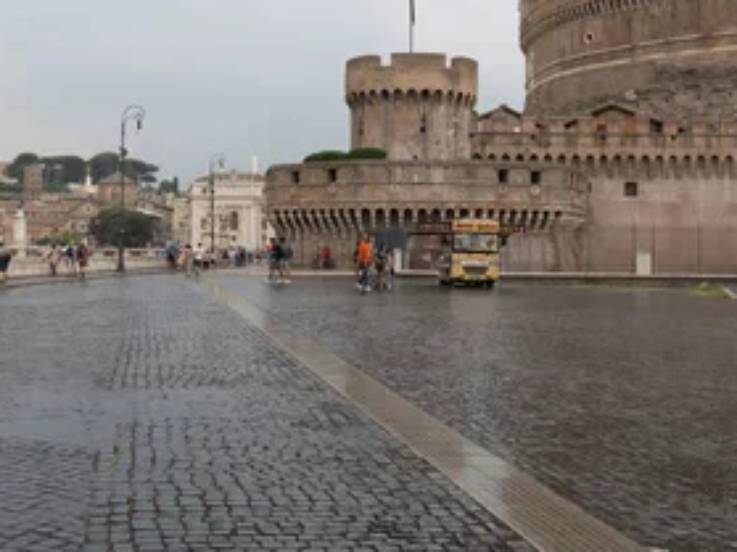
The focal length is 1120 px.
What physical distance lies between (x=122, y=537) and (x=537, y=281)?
4054 centimetres

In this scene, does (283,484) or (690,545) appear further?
(283,484)

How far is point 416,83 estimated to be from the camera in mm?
55145

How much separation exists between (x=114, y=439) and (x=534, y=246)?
44024mm

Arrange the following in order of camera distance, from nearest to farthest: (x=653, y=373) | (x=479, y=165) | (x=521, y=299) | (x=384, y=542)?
1. (x=384, y=542)
2. (x=653, y=373)
3. (x=521, y=299)
4. (x=479, y=165)

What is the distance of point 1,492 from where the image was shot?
6.24m

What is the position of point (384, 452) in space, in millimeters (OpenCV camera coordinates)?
(111, 1175, 7557)

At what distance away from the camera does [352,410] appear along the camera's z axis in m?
9.35

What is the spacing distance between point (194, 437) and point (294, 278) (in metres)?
36.0

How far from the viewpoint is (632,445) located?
8071mm

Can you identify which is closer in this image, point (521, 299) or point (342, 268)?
point (521, 299)

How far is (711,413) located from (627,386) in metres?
1.68

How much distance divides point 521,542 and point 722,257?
52158mm

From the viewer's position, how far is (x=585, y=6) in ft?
231

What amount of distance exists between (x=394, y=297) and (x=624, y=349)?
49.9ft

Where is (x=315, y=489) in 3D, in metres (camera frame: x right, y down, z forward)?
(-0.29, 1.20, 6.42)

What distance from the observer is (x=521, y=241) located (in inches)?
1991

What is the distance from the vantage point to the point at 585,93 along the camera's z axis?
70.0 metres

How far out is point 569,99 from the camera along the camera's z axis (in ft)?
234

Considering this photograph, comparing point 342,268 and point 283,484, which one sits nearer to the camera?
point 283,484

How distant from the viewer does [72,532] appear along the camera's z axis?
5400 mm

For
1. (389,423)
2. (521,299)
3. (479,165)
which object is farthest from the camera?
(479,165)

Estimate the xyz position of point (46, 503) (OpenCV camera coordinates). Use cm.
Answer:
(-167, 118, 598)
